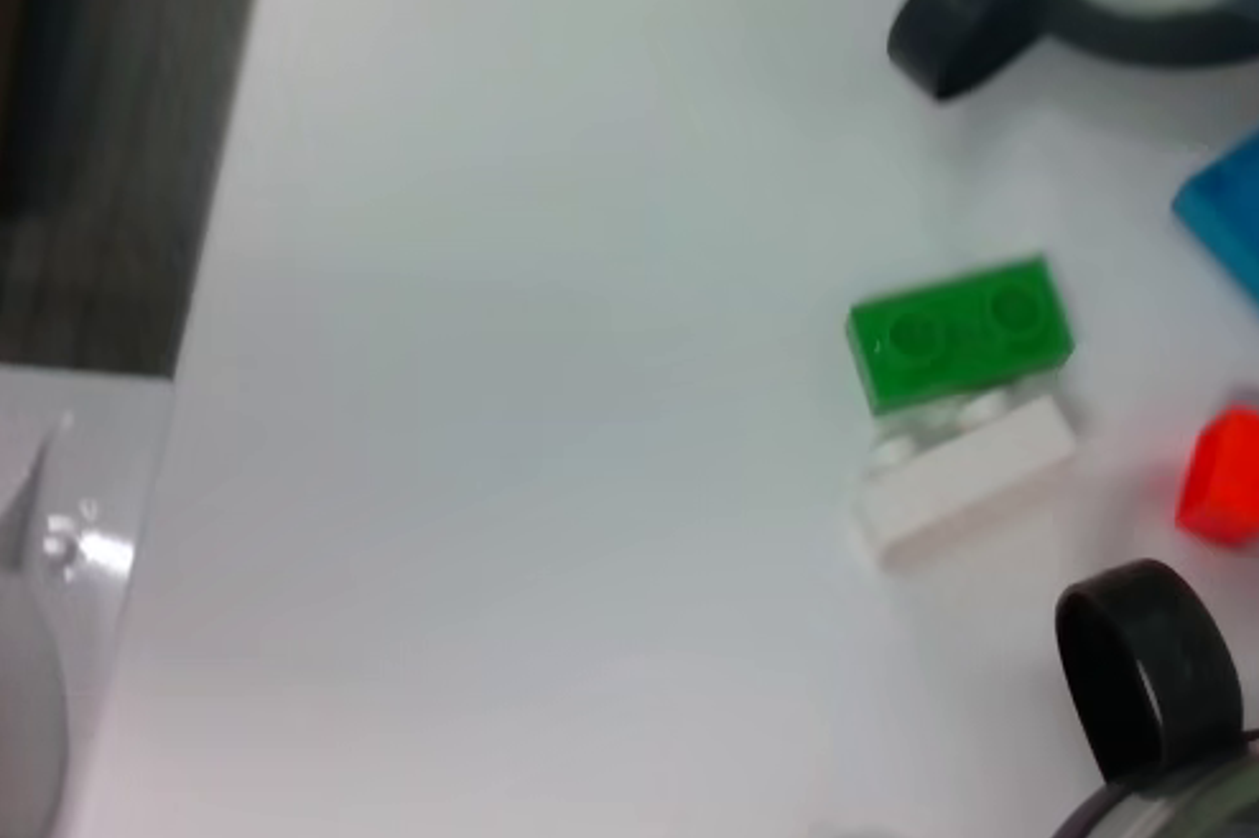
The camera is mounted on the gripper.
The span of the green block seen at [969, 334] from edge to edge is 0.017 meters.
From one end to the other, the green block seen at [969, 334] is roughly 0.033 meters.
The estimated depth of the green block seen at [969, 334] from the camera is 0.242 meters.
